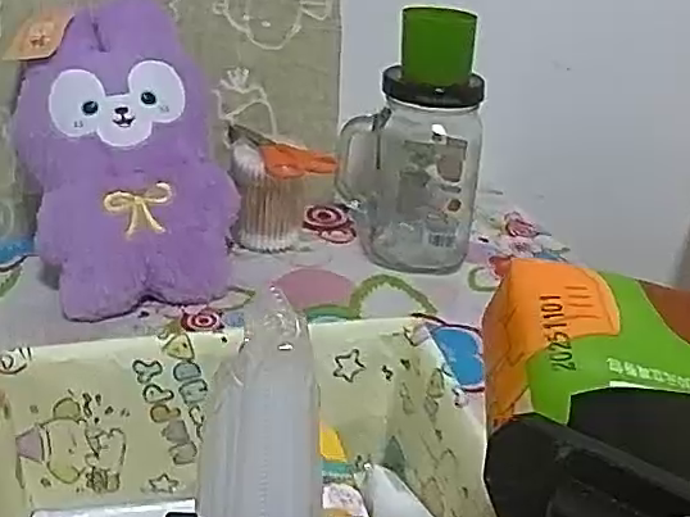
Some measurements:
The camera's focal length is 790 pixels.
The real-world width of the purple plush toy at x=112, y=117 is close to 12.2 centimetres.
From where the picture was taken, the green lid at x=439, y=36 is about 48.4 centimetres away.
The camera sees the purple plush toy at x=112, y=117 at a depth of 49.2 centimetres.
